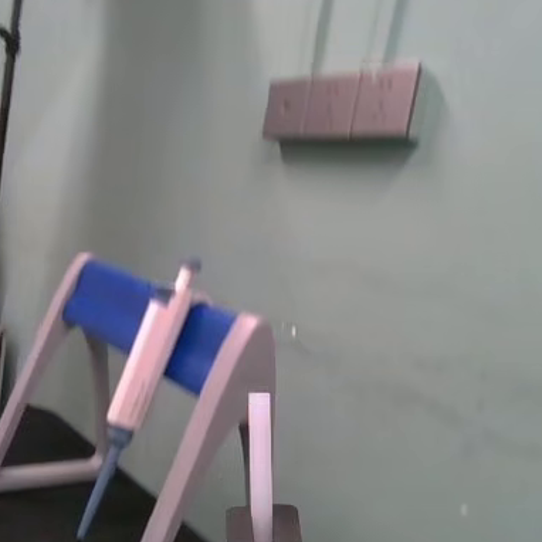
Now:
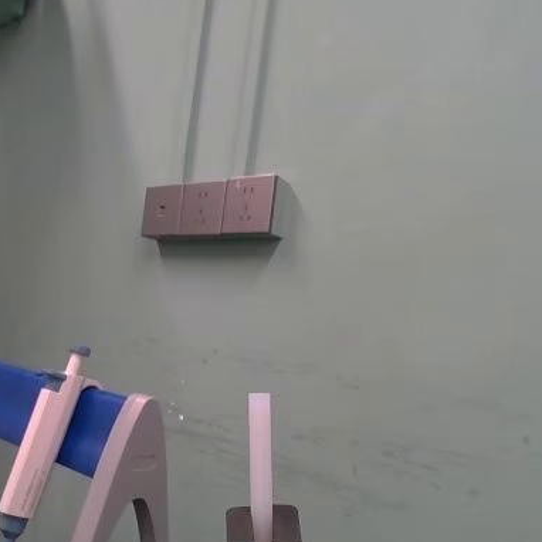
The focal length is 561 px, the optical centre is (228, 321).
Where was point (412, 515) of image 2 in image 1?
[540, 462]
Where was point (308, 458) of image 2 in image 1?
[427, 388]
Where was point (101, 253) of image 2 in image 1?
[220, 153]
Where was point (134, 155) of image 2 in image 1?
[258, 44]
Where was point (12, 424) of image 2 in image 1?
[122, 334]
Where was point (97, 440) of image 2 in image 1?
[204, 359]
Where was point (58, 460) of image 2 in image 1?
[166, 373]
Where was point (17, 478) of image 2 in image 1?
[125, 389]
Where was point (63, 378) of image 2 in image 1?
[171, 292]
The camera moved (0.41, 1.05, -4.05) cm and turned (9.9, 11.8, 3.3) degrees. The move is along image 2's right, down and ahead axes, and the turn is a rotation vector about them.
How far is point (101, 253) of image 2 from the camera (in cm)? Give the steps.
In image 1: (220, 153)
Lens distortion: small
Corrected for the turn = (220, 153) rotated by (-9.9, -11.8, -3.3) degrees = (98, 256)
Disparity in x = 98 - 101 = -3 px, too small to triangulate
Depth by eye ≈ 107.2 cm
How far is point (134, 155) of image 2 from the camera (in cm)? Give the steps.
In image 1: (258, 44)
Lens distortion: small
Corrected for the turn = (258, 44) rotated by (-9.9, -11.8, -3.3) degrees = (131, 156)
Disparity in x = 131 - 134 = -3 px, too small to triangulate
Depth by eye ≈ 105.1 cm
